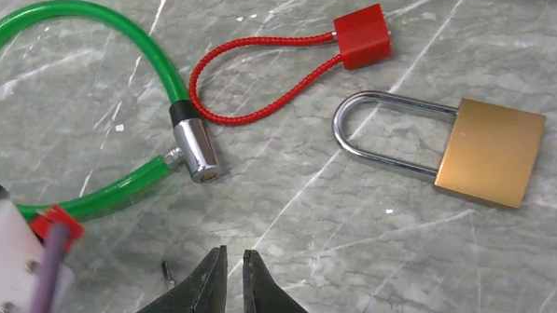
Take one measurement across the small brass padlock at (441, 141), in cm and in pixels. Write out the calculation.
True size ≈ 11.3 cm
Edge pixels: (333, 117), (533, 162)
Size in the image = √((533 − 333)² + (162 − 117)²) = 205 px
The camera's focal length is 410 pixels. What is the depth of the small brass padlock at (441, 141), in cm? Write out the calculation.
Depth = focal length × true size / size in the image = 410 × 11.3 / 205 = 22.6 cm
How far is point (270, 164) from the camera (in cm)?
27.1
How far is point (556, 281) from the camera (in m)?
0.217
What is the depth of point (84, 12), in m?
0.333
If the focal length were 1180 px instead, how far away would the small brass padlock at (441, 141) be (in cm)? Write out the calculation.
Depth = focal length × true size / size in the image = 1180 × 11.3 / 205 = 65.0 cm
